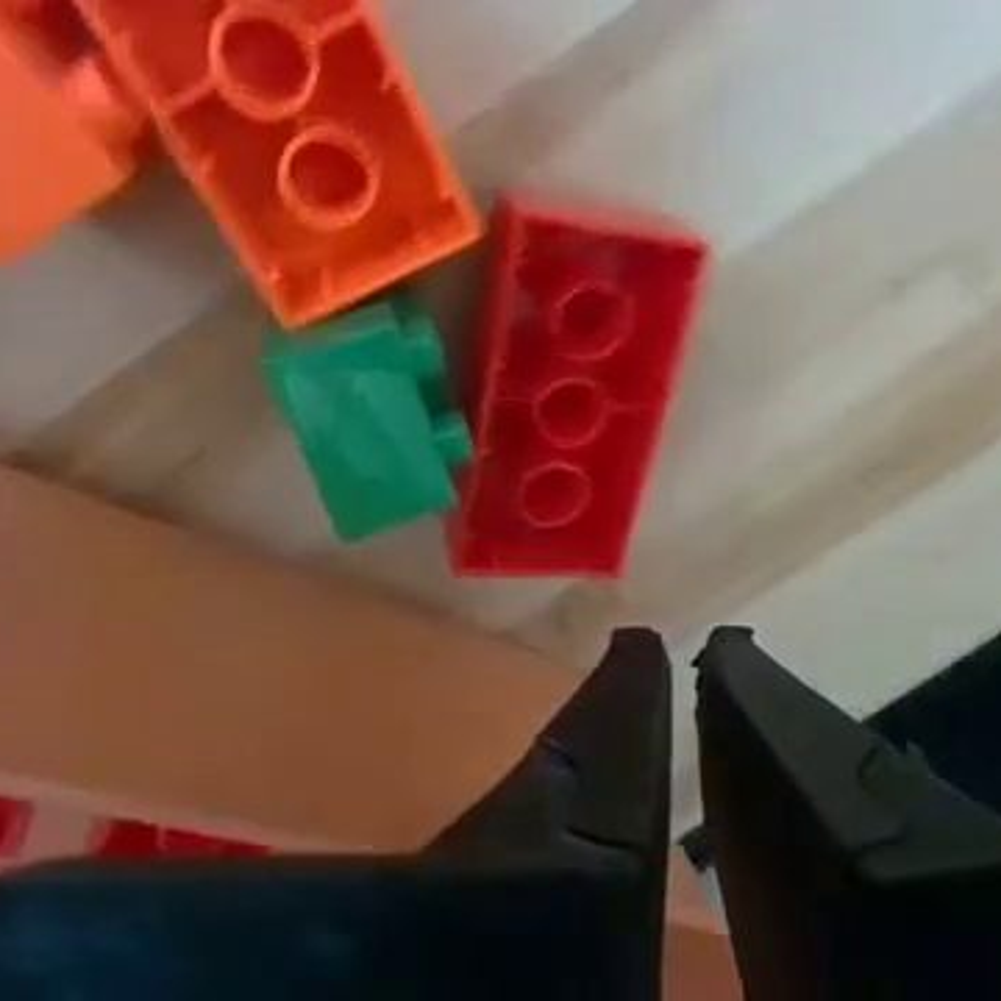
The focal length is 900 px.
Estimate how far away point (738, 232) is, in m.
0.17
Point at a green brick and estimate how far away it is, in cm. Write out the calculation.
Position in the image: (357, 371)
Opposite edges: (339, 319), (409, 518)
Span in the image = sqrt((409 - 339)**2 + (518 - 319)**2) = 211 px
True span ~ 3.2 cm
Depth = focal length * true span / span in the image = 900 * 3.2 / 211 = 13.6 cm
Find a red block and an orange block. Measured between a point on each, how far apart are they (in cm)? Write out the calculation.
Red block: pixel (590, 296), depth ~ 14.0 cm
Orange block: pixel (271, 82), depth ~ 11.3 cm
Offset across the image ~ 4.5 cm
Depth offset = 14.0 - 11.3 = 2.7 cm
Straight-line distance = sqrt(offset across the image**2 + depth offset**2) = sqrt(4.5**2 + 2.7**2) = 5.2 cm
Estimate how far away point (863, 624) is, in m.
0.23
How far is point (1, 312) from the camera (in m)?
0.14
